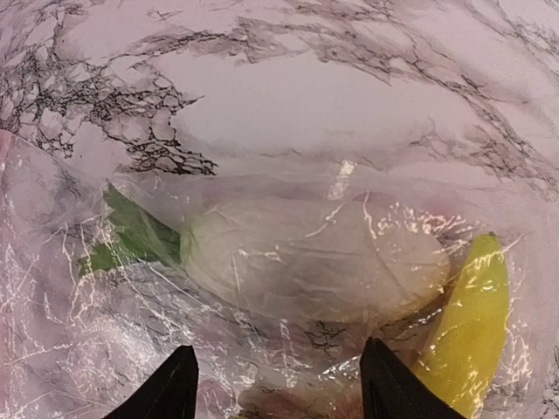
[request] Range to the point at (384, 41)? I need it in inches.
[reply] The point at (384, 41) sits about 7 inches away.
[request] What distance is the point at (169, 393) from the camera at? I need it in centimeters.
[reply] It's about 7 centimeters away.
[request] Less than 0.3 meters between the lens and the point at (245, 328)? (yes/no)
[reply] Yes.
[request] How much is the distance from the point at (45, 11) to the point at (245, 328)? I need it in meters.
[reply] Straight line: 0.40 meters.
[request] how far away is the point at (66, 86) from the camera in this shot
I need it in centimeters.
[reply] That's 20 centimeters.
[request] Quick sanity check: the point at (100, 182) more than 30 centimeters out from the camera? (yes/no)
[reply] No.
